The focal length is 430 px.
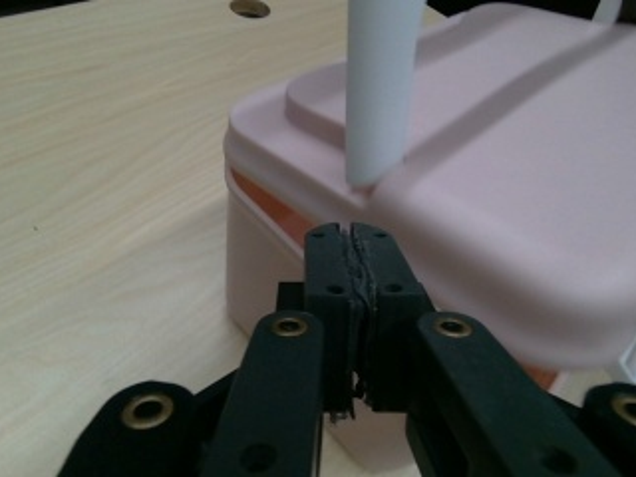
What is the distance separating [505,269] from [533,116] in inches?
3.34

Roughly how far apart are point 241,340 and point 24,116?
263mm

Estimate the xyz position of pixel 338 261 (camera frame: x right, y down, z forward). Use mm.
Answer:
(4, 5, 92)

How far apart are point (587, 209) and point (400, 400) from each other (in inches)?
3.79

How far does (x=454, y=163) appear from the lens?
150 mm

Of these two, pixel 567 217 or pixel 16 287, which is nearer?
pixel 567 217

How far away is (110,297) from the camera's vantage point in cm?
26.9

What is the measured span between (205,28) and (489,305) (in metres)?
0.464

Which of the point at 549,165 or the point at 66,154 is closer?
the point at 549,165

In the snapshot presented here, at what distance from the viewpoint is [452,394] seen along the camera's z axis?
0.060 metres

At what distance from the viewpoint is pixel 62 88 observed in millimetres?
372

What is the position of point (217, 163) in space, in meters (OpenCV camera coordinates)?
(-0.083, -0.062, 0.355)

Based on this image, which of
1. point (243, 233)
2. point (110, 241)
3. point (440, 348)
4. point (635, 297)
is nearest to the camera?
point (440, 348)

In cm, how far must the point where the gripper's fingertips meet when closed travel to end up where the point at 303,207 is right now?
5.5

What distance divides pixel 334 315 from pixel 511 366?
0.031m

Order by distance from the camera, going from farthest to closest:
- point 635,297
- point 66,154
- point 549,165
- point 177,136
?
point 177,136 → point 66,154 → point 549,165 → point 635,297

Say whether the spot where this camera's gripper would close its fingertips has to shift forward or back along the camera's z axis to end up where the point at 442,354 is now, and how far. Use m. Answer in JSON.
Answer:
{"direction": "back", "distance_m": 0.048}

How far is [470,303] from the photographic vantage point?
12.2 centimetres

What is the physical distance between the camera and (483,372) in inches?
2.43

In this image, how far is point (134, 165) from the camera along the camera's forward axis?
13.23 inches

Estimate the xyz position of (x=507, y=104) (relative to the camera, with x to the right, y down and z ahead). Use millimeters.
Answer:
(79, -56, 182)

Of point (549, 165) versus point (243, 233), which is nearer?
point (549, 165)

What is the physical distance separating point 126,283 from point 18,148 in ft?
0.498

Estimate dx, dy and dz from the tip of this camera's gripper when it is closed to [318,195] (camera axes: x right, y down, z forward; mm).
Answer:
(-7, -23, 44)

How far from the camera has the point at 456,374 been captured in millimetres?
61

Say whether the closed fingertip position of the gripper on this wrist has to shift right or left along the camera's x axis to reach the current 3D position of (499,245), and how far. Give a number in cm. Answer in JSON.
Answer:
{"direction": "right", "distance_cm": 4.6}

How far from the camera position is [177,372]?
0.251m
